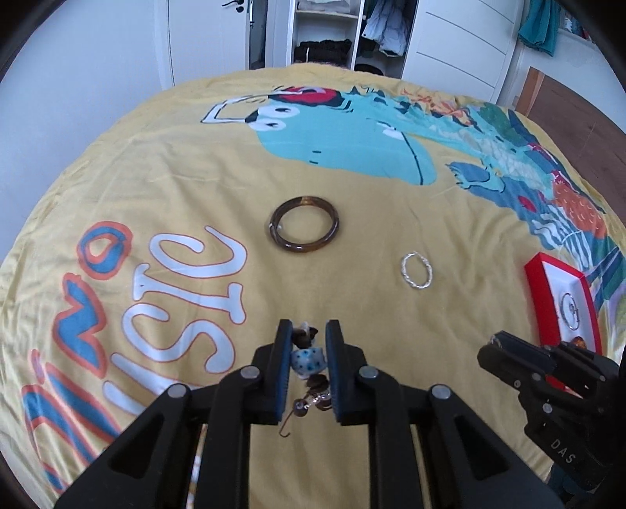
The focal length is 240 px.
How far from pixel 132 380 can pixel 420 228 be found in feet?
1.110

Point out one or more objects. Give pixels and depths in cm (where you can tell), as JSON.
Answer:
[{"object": "yellow printed bedspread", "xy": [188, 188], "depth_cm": 27.0}, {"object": "brown bangle", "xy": [303, 225]}]

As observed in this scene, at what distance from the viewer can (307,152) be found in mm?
340

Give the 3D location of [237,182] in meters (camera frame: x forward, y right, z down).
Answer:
(0.289, -0.094, -0.106)

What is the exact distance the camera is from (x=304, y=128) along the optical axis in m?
0.394

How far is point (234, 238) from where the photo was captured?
0.238m

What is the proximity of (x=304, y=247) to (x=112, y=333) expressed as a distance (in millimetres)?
211

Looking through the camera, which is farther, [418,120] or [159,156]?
[418,120]

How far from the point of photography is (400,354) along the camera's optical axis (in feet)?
0.620

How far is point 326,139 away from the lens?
37.2 cm

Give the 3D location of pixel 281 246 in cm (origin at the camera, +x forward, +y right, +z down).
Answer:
(24.4, -2.9, -1.8)

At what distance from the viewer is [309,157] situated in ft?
1.085

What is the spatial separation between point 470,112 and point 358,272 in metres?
0.987

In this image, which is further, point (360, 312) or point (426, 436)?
point (360, 312)

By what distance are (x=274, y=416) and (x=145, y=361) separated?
158 mm

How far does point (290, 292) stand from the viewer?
217 millimetres

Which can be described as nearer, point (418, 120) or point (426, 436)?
point (426, 436)

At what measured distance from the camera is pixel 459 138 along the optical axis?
1.593ft
